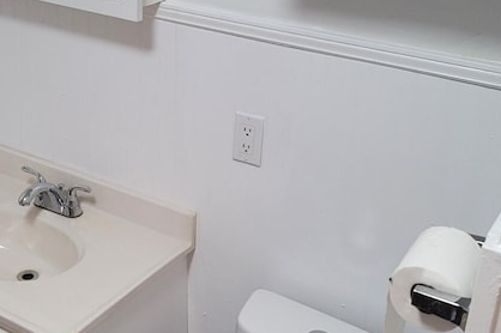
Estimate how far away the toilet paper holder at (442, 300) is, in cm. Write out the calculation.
Edges: (475, 234), (454, 326)
Physical size ~ 10.6 cm
Size in the image = sqrt((475 - 454)**2 + (326 - 234)**2) = 94 px
Focal length ~ 730 px
Depth = focal length * physical size / size in the image = 730 * 10.6 / 94 = 82.3 cm
